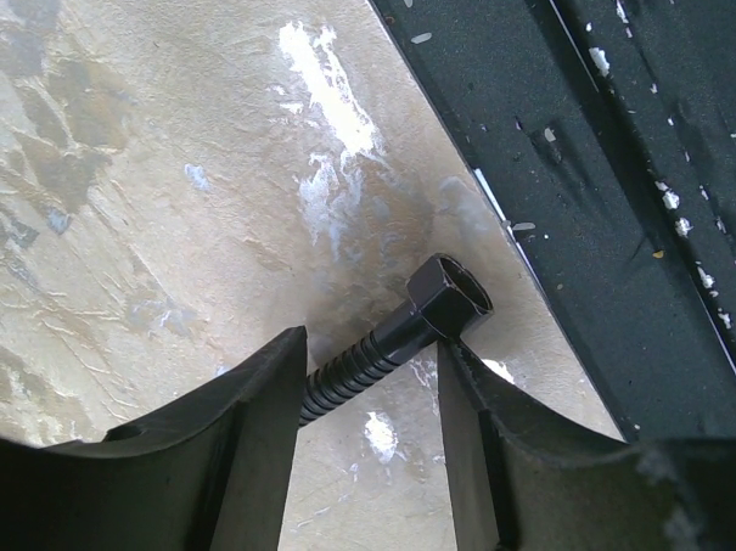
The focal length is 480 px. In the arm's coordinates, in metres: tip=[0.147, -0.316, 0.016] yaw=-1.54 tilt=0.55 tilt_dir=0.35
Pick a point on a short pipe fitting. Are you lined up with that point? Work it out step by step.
Short pipe fitting: pixel (447, 301)
Spot straight below the gripper: (370, 341)
Gap right in the image ≈ 0.024 m
Gap up in the image ≈ 0.020 m
Image right, in the arm's axes = (cos(yaw), sin(yaw)) = (cos(-1.54), sin(-1.54)) = (0.031, -1.000)
Image up, in the arm's axes = (-sin(yaw), cos(yaw)) = (1.000, 0.031)
Move = gap right · image right + gap up · image up = 0.024 · (0.031, -1.000) + 0.020 · (1.000, 0.031) = (0.021, -0.023) m
New position = tip + move = (0.147, -0.316) + (0.021, -0.023) = (0.168, -0.339) m
Length of the move = √(0.021² + (-0.023)²) = 0.031 m
Lined up (within 0.02 m)? 0.031 ≥ 0.02, so no
